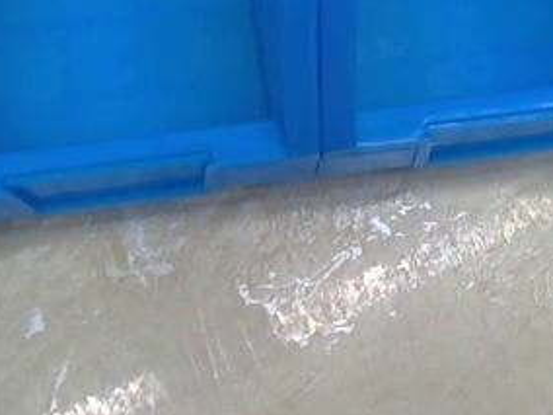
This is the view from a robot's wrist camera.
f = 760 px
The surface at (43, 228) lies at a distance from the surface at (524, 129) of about 20 cm.
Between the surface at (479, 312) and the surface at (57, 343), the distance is 18 cm.
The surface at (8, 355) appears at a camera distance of 31 cm.
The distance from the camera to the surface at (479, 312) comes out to 32 cm.
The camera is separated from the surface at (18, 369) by 31 cm.
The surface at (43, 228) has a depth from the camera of 32 cm.
